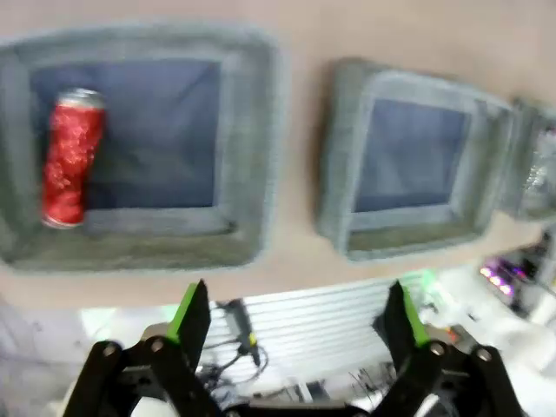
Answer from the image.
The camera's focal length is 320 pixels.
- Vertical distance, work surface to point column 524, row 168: 6.1 cm
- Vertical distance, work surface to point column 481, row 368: 30.6 cm
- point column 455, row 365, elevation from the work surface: 29.9 cm
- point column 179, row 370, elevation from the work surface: 27.1 cm
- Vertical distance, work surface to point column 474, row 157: 1.8 cm
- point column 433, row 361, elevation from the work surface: 29.5 cm
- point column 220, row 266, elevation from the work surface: 8.7 cm
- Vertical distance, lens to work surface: 33.1 cm
